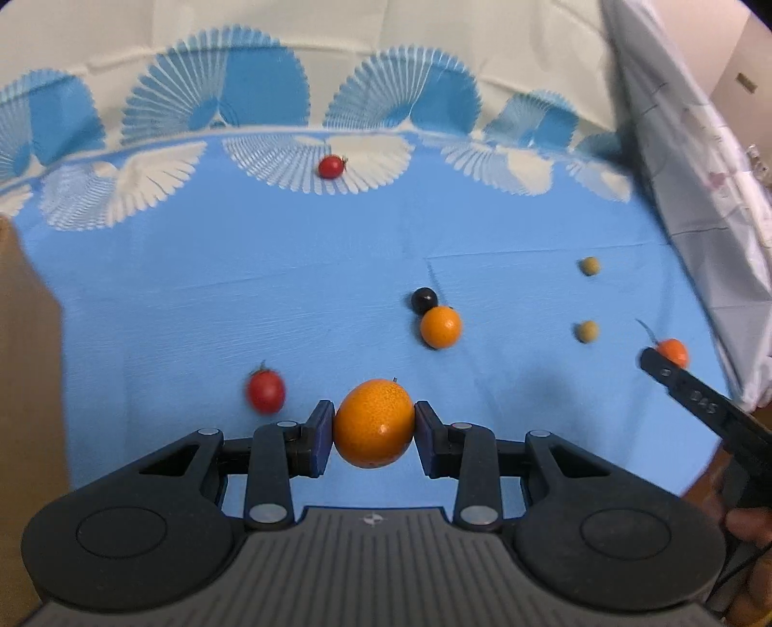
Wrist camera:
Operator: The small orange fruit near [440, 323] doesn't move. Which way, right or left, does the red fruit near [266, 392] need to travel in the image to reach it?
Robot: Right
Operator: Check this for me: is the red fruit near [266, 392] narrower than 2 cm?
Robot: Nope
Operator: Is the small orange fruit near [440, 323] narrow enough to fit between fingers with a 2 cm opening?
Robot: Nope
